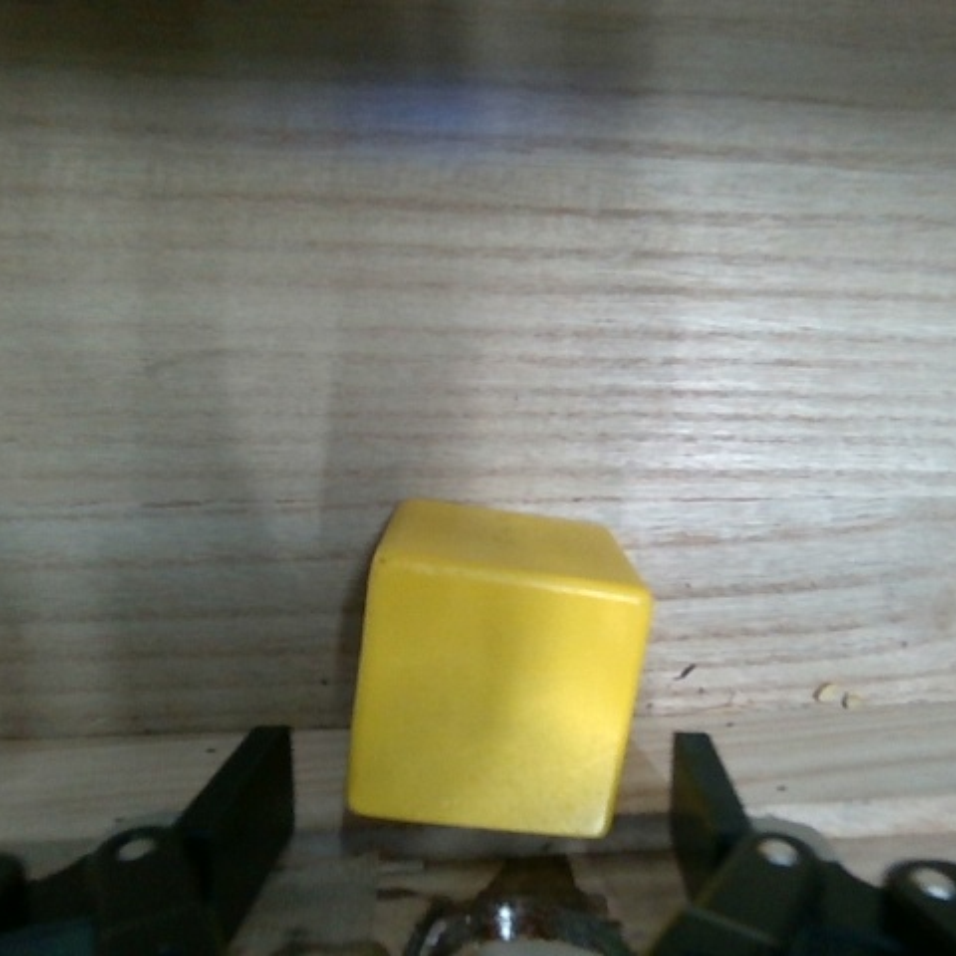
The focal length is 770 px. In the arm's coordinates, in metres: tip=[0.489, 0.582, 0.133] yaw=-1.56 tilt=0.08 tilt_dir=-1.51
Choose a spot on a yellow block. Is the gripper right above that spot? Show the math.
Yellow block: pixel (498, 670)
Going straight down, the gripper lands at: (488, 761)
Offset right in the picture ≈ 0.002 m
Offset up in the picture ≈ 0.030 m
Picture right, in the arm's axes = (cos(yaw), sin(yaw)) = (cos(-1.56), sin(-1.56)) = (0.011, -1.000)
Picture up, in the arm's axes = (-sin(yaw), cos(yaw)) = (1.000, 0.011)
Move = offset right × picture right + offset up × picture up = 0.002 × (0.011, -1.000) + 0.030 × (1.000, 0.011) = (0.030, -0.002) m
Target = tip + move = (0.489, 0.582) + (0.030, -0.002) = (0.519, 0.580) m
Distance to move = √(0.030² + (-0.002)²) = 0.030 m
Lined up (within 0.02 m)? 0.030 ≥ 0.02, so no
